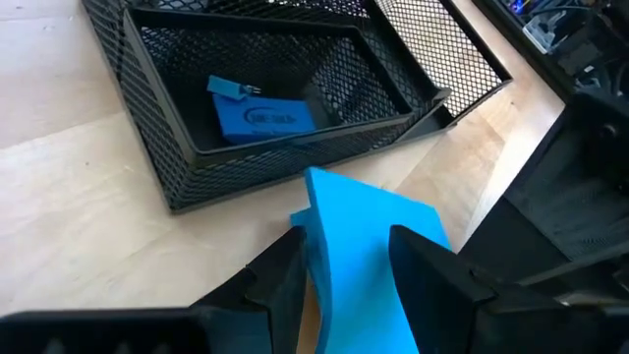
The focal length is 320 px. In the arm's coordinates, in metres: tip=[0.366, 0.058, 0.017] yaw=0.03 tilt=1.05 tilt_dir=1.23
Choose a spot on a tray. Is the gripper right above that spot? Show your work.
Tray: pixel (187, 147)
Where the gripper would land: (309, 257)
Gap right in the picture ≈ -0.057 m
Gap up in the picture ≈ 0.006 m
Picture right, in the arm's axes = (cos(yaw), sin(yaw)) = (cos(0.03), sin(0.03)) = (1.000, 0.030)
Picture up, in the arm's axes = (-sin(yaw), cos(yaw)) = (-0.030, 1.000)
Move = gap right × picture right + gap up × picture up = -0.057 × (1.000, 0.030) + 0.006 × (-0.030, 1.000) = (-0.057, 0.004) m
Goal = tip + move = (0.366, 0.058) + (-0.057, 0.004) = (0.309, 0.062) m
Length of the move = √((-0.057)² + 0.004²) = 0.057 m
Lined up (within 0.02 m)? 0.057 ≥ 0.02, so no
